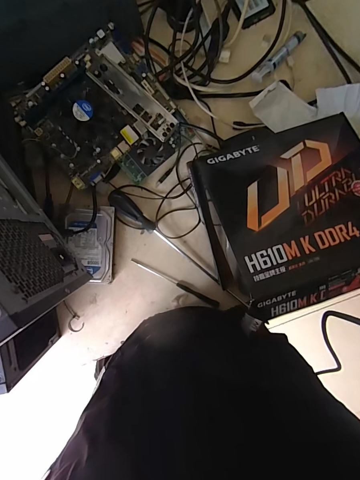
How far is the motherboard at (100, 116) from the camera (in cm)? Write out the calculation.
Edges: (58, 64), (146, 178)
Physical size across the view ≈ 23.7 cm
Size in pixels = √((146 - 58)² + (178 - 64)²) = 144 px
Focal length ≈ 270 px
Depth = focal length · physical size / size in pixels = 270 · 23.7 / 144 = 44.4 cm
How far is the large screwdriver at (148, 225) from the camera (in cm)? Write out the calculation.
Edges: (114, 189), (217, 284)
Physical size across the view ≈ 26.8 cm
Size in pixels = √((217 - 114)² + (284 - 189)²) = 140 px
Depth = focal length · physical size / size in pixels = 270 · 26.8 / 140 = 51.7 cm
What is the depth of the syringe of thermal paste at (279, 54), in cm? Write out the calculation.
Edges: (254, 80), (303, 32)
Physical size across the view ≈ 12.5 cm
Size in pixels = √((303 - 254)² + (80 - 32)²) = 69 px
Depth = focal length · physical size / size in pixels = 270 · 12.5 / 69 = 48.9 cm
